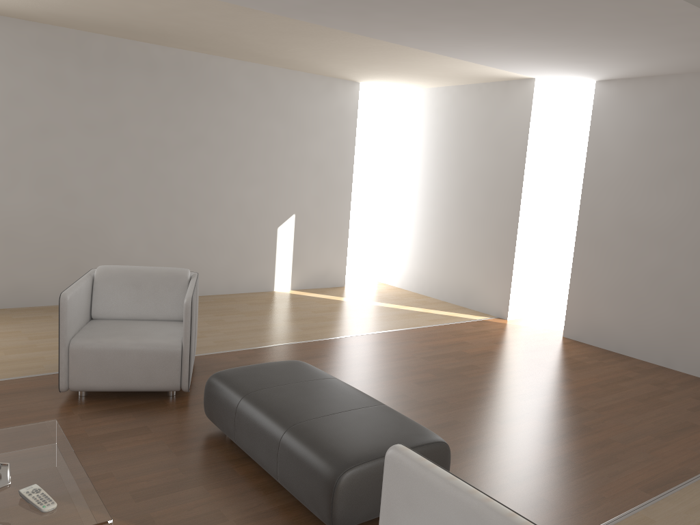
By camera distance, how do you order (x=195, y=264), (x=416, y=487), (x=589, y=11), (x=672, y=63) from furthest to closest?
1. (x=195, y=264)
2. (x=672, y=63)
3. (x=589, y=11)
4. (x=416, y=487)

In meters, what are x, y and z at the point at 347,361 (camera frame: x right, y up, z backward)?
(-0.02, -0.78, -4.82)

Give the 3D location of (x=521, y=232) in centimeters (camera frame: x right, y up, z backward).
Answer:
(186, 32, -658)

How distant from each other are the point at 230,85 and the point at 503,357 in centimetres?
400

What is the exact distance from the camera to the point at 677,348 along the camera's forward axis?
206 inches

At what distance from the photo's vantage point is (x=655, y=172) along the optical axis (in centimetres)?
533

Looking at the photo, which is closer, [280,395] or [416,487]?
[416,487]

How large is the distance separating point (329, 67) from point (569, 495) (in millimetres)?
5055

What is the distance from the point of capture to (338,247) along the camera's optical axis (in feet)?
25.5

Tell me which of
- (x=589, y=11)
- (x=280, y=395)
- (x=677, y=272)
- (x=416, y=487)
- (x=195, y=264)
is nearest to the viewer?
(x=416, y=487)

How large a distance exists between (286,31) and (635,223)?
351cm

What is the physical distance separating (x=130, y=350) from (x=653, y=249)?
441cm

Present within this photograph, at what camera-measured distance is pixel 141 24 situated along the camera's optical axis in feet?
16.9

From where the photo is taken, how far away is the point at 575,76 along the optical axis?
563 cm

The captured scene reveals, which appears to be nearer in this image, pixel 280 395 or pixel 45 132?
pixel 280 395

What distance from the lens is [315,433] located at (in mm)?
2662

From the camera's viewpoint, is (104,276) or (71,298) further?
(104,276)

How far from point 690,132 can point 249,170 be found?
4.37 meters

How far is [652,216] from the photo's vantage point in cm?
537

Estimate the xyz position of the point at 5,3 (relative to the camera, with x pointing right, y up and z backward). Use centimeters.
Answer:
(-271, 204, -476)

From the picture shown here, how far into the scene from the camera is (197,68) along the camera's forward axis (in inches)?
248

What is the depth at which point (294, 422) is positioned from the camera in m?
2.77

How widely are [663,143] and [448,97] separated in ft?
8.95
